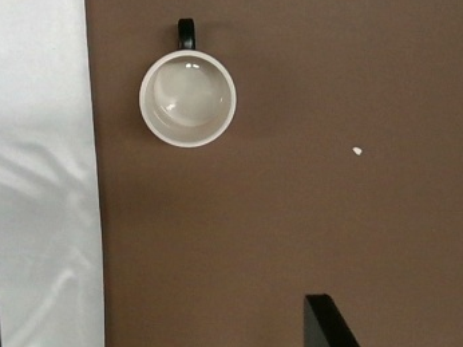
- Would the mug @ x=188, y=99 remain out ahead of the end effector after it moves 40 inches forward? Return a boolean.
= False
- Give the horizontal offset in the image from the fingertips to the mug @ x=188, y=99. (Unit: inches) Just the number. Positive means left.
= -0.6
